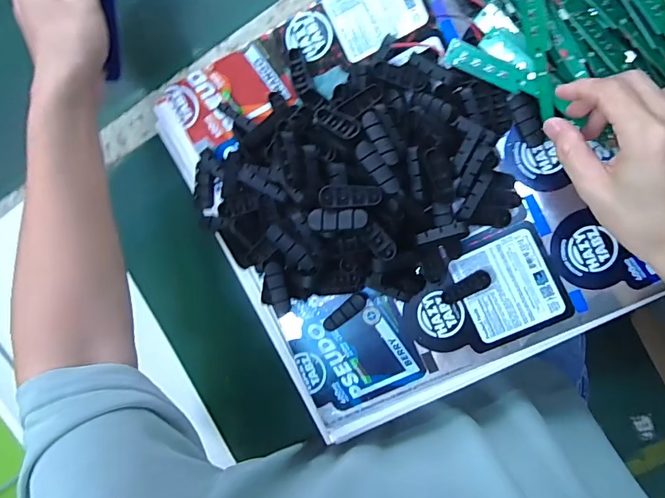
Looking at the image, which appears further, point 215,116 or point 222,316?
point 222,316

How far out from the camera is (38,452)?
293 millimetres

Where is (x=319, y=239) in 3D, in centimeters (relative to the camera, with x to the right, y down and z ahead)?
(-1.0, -0.8, 36.6)

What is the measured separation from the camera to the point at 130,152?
47.5 cm

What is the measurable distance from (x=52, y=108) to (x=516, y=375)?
48.0 centimetres

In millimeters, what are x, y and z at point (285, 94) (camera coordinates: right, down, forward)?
(-42, -146, 419)

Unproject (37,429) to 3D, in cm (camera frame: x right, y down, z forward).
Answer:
(-18.6, 11.5, 29.9)

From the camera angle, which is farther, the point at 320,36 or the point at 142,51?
the point at 142,51

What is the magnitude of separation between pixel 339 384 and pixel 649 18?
418 millimetres

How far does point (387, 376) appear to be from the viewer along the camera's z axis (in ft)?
1.38

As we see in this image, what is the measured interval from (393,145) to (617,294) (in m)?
0.28

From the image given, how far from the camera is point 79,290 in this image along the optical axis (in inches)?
13.61

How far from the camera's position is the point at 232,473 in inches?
14.47

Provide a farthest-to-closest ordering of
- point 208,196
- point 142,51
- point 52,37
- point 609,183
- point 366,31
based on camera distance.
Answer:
point 142,51
point 208,196
point 366,31
point 52,37
point 609,183

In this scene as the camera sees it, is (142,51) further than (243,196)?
Yes

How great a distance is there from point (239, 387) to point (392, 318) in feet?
0.66

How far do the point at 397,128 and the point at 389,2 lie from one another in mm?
129

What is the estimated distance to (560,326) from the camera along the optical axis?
376 mm

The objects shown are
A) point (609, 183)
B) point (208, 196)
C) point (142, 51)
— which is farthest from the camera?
point (142, 51)

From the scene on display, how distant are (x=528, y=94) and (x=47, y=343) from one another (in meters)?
0.42

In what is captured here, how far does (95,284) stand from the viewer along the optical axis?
35.7cm

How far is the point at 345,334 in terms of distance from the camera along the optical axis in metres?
0.43

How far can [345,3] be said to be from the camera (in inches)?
15.91
